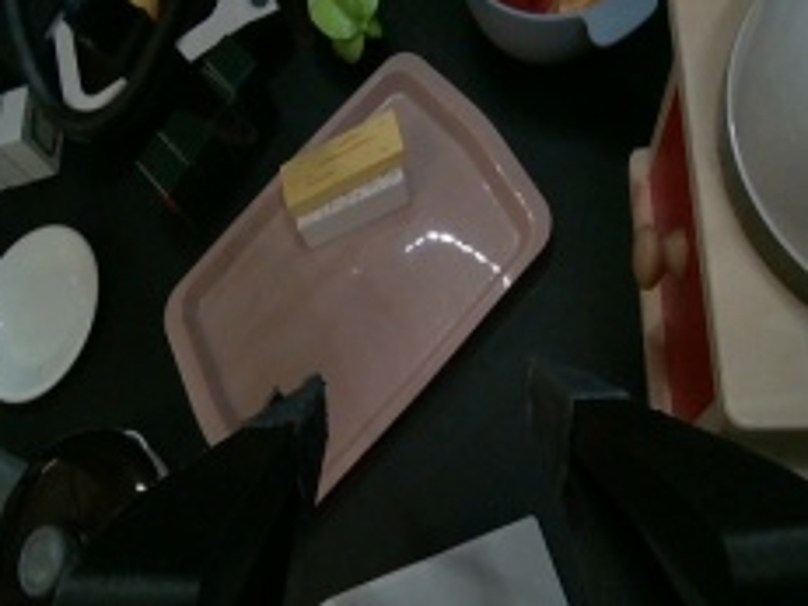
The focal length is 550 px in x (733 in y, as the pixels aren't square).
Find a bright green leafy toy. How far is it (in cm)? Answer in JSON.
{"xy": [348, 1], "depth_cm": 35.6}
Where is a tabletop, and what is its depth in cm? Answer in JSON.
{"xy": [568, 303], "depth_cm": 30.7}
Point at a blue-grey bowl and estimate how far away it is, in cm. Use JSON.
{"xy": [526, 33], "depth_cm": 31.1}
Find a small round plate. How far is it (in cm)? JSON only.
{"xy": [29, 310], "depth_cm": 38.3}
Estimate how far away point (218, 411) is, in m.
0.323
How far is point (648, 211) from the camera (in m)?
0.299
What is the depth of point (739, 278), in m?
0.187
